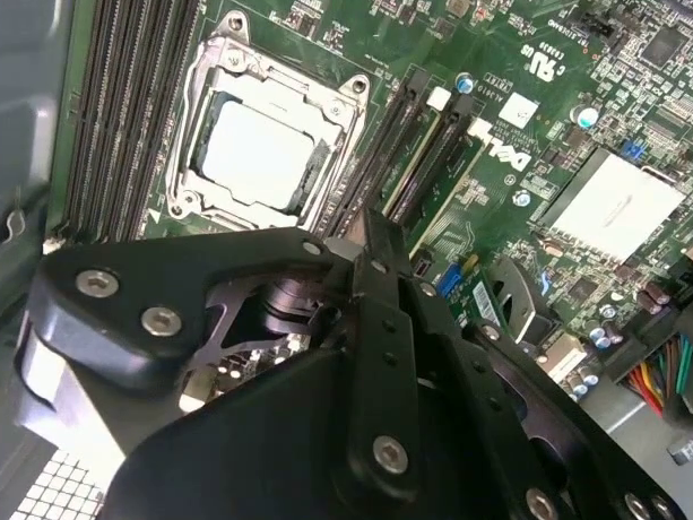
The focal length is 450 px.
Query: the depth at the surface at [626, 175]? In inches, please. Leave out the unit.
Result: 7.7
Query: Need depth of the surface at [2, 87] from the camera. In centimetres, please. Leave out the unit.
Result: 16.6
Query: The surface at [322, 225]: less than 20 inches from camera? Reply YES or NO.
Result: YES
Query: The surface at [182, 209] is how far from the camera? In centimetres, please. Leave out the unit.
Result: 22.6
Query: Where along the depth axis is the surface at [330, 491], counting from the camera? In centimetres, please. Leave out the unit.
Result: 6.3
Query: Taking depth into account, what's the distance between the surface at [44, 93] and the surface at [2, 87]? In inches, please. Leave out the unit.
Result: 1.0
